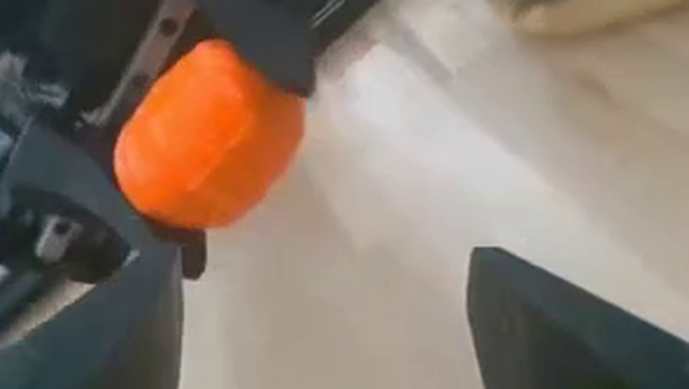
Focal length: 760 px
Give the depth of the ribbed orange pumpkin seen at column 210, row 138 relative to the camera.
18.7 centimeters
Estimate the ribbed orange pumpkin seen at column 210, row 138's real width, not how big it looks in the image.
4.2 centimeters
